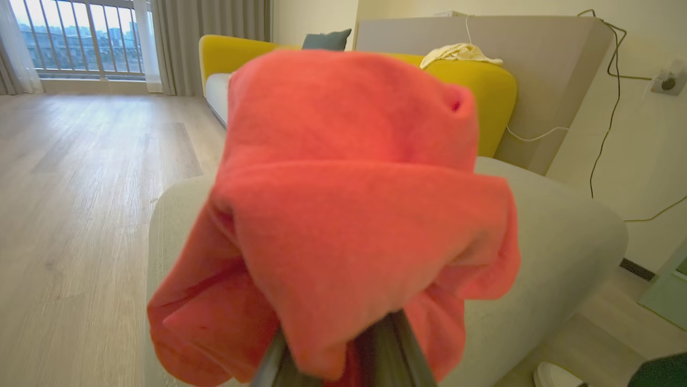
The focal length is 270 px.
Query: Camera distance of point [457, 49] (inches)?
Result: 46in
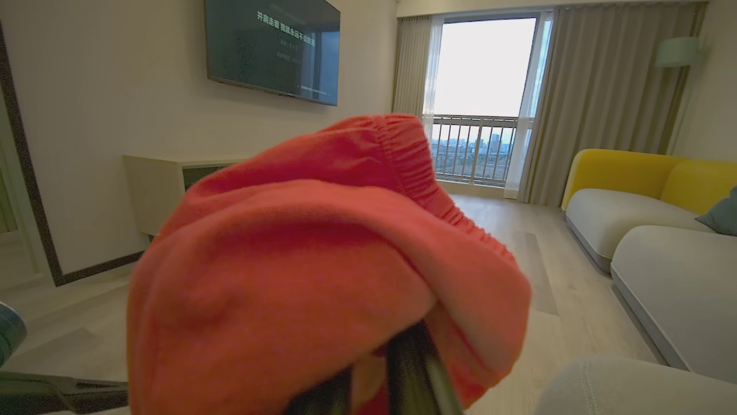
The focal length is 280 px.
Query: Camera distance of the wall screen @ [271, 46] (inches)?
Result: 68in
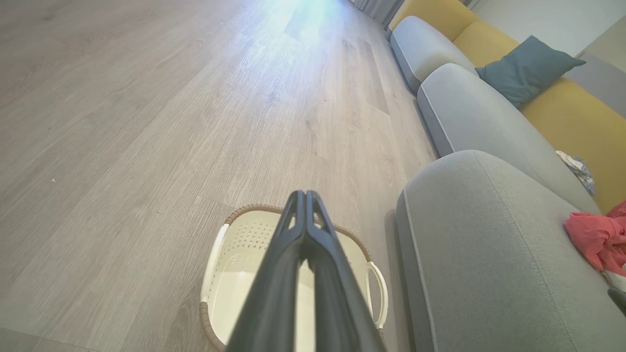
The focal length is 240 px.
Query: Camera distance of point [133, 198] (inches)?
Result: 19in
